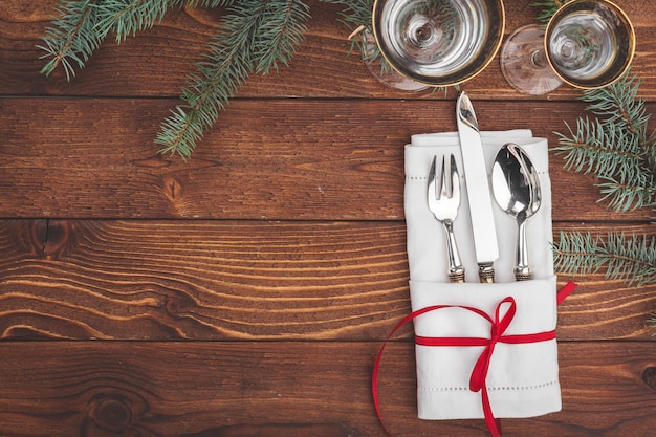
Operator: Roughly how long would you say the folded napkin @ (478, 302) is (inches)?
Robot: Around 9.5 in long.
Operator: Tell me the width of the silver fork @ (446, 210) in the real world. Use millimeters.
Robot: The silver fork @ (446, 210): about 24 mm.
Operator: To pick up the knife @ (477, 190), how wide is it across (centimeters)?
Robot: Best guess: 1.6 cm.
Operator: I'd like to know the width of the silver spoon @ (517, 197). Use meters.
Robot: Around 0.039 m, I'd say.
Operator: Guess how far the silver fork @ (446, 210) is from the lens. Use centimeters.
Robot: Roughly 71.7 cm from the viewpoint.
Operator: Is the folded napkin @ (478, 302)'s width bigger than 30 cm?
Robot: no
